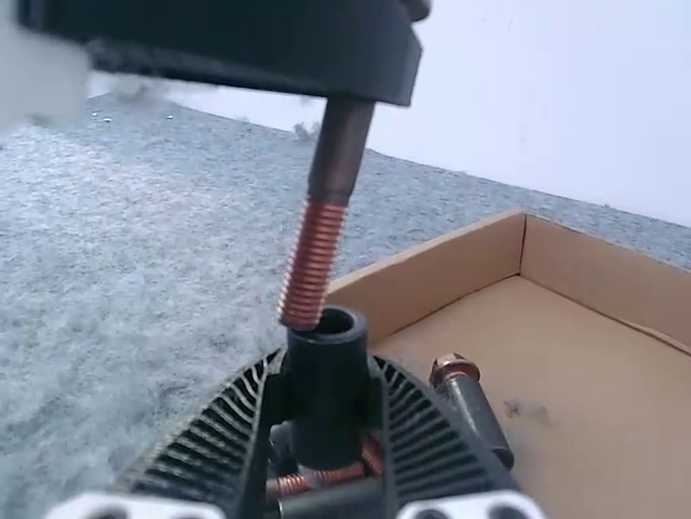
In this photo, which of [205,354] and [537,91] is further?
[537,91]

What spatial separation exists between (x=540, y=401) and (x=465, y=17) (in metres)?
0.358

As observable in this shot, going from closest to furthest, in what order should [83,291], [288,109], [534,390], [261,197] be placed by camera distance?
1. [534,390]
2. [83,291]
3. [261,197]
4. [288,109]

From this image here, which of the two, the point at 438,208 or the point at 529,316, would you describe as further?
the point at 438,208

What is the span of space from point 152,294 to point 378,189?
0.236 m

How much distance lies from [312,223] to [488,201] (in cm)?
36.2

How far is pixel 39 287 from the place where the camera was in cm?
27.3

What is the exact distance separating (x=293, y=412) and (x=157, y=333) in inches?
5.94

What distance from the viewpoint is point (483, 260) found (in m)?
0.289

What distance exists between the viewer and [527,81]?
0.437 metres

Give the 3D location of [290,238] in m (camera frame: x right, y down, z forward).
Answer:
(-0.046, -0.016, 0.346)

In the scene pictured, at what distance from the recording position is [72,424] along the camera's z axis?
0.192 m

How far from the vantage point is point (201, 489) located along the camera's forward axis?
8.0 centimetres

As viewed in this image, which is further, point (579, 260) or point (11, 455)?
point (579, 260)

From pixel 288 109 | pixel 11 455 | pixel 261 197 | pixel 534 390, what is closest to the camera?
pixel 11 455

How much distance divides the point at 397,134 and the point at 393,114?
2.2cm

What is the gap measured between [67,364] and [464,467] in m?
0.202

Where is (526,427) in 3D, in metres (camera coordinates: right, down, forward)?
(0.073, 0.071, 0.208)

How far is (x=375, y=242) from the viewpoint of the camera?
1.148 feet

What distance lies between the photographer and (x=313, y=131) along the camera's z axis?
579 mm

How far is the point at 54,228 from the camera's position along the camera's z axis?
0.336 meters

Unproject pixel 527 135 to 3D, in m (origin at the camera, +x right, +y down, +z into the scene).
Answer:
(0.161, -0.116, 0.456)

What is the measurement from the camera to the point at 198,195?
0.405m
